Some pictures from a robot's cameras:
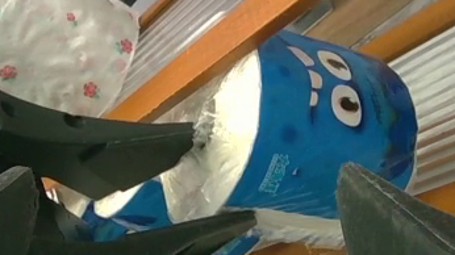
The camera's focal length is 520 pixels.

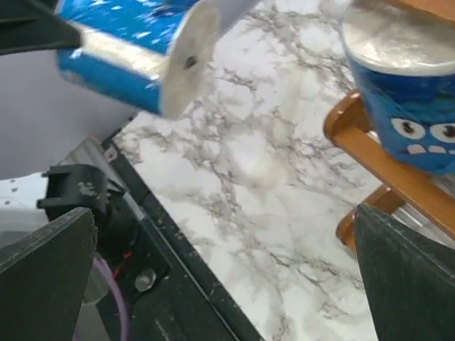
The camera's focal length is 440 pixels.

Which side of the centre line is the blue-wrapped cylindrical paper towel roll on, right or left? left
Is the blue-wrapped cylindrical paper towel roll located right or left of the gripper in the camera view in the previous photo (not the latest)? right
